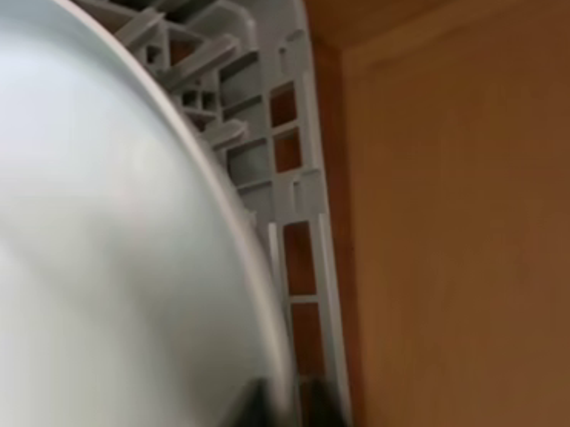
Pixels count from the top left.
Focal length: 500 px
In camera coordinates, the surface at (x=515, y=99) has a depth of 410 millimetres.
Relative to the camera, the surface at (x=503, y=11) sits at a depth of 423 millimetres.
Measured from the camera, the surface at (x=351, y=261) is 500 millimetres away.
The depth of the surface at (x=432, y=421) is 425 millimetres.
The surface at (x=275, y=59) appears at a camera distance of 345 millimetres.
